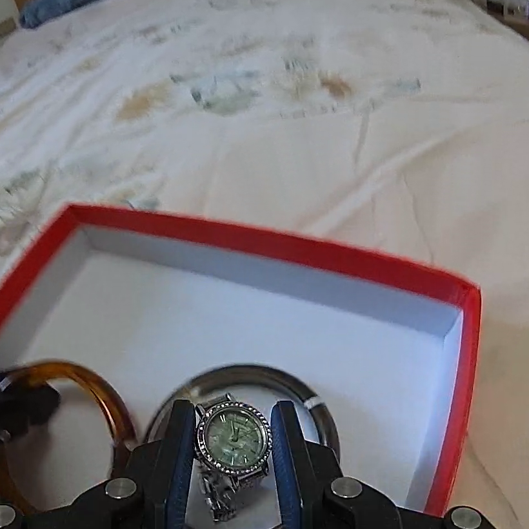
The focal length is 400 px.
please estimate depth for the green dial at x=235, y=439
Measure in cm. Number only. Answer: 10.9
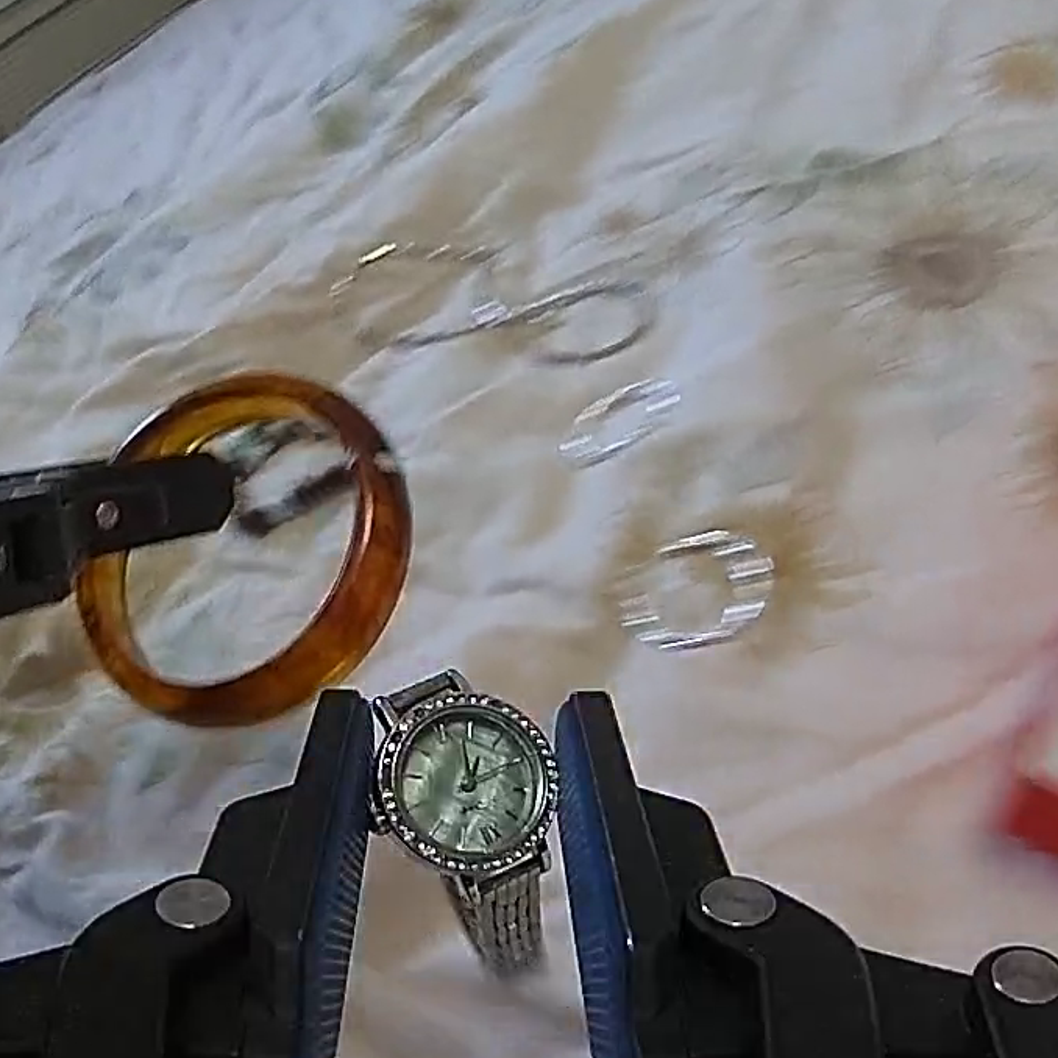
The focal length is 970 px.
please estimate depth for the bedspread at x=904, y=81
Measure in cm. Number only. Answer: 45.5
